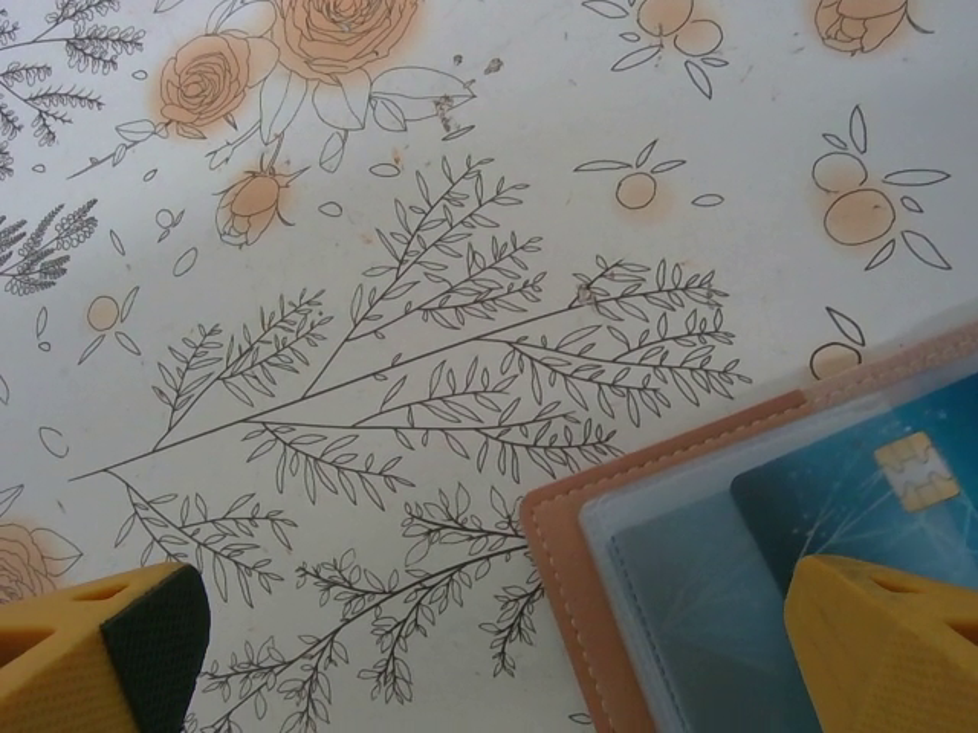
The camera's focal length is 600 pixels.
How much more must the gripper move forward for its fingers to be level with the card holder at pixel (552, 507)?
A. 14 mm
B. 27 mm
B. 27 mm
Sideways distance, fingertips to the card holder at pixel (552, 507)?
12 mm to the right
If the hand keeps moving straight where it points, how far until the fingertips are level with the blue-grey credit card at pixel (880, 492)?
13 mm
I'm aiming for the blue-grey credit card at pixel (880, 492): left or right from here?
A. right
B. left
A. right
